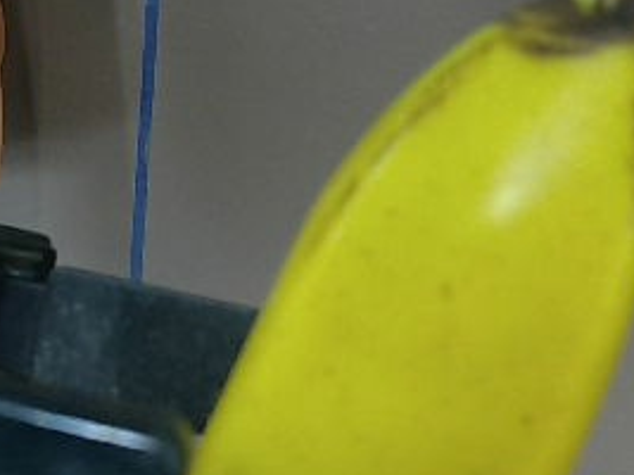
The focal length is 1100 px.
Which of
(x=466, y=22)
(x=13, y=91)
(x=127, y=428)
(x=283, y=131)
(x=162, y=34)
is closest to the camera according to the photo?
(x=127, y=428)

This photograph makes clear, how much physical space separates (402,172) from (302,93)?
1.426ft

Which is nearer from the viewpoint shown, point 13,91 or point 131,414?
point 131,414

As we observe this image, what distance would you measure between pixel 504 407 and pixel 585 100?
29 millimetres

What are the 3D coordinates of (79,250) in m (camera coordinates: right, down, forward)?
(-0.143, 0.007, 0.653)

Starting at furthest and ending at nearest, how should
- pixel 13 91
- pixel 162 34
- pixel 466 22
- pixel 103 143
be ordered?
pixel 13 91 > pixel 103 143 > pixel 162 34 > pixel 466 22

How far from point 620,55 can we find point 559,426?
34 millimetres

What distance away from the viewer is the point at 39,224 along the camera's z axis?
0.674 metres

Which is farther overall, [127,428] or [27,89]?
[27,89]

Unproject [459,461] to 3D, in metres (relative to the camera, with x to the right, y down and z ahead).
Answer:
(0.013, 0.021, 0.105)

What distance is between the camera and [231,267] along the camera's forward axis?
0.580 m

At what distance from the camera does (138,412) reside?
0.330ft

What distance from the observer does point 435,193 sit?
0.106 meters

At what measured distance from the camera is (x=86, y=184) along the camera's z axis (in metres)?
0.642

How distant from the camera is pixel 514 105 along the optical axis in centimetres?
10.6

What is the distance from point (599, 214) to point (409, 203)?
0.017 metres

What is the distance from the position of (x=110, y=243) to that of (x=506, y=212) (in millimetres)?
550

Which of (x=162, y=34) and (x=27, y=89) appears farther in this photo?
(x=27, y=89)

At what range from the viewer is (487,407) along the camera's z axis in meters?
0.105

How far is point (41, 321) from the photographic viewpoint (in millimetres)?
194

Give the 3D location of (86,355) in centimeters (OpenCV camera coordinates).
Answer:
(-4.1, 2.1, 19.1)

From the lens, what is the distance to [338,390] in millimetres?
106
